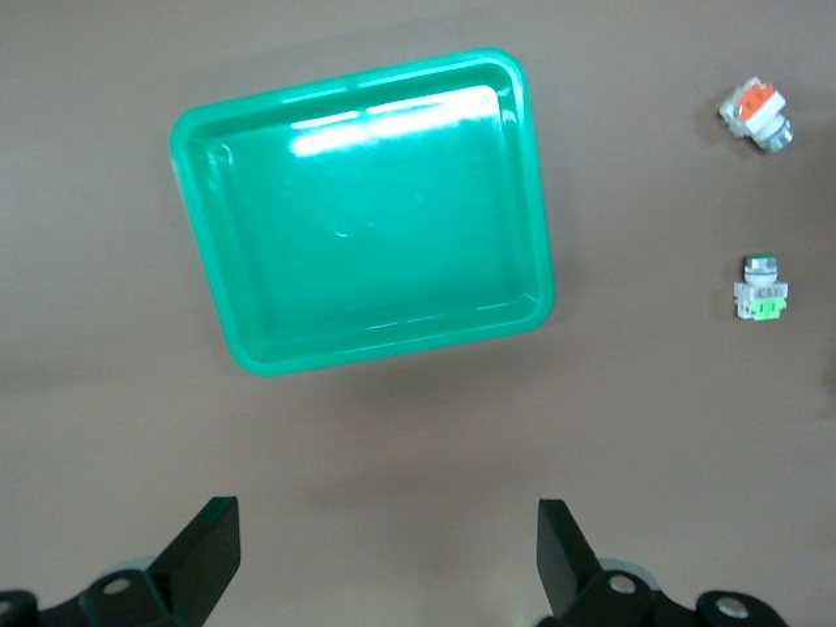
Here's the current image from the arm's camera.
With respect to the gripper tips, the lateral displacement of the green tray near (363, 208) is 48 mm to the left.
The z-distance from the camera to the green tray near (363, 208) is 504 mm.
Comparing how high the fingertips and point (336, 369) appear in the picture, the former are lower.
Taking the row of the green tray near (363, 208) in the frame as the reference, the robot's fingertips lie below it.
